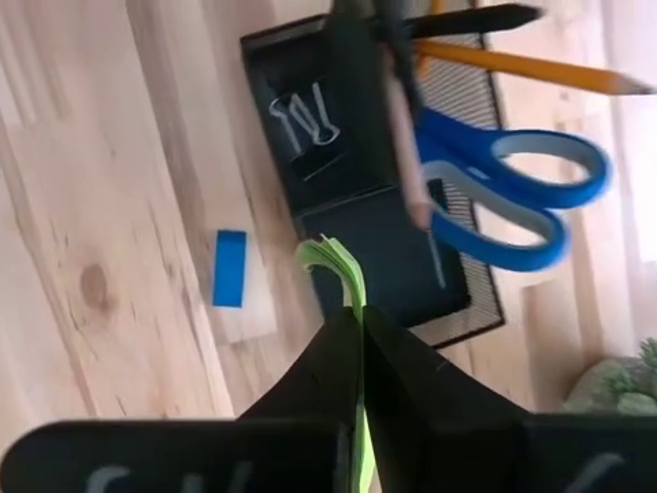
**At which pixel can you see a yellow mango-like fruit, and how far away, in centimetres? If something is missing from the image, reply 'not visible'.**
not visible

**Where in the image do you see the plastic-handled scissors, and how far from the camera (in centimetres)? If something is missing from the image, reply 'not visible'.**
(516,192), 17 cm

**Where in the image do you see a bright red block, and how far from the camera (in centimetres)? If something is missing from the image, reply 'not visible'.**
not visible

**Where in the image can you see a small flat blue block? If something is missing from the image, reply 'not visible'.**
(230,267)

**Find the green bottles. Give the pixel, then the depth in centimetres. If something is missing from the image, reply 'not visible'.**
not visible

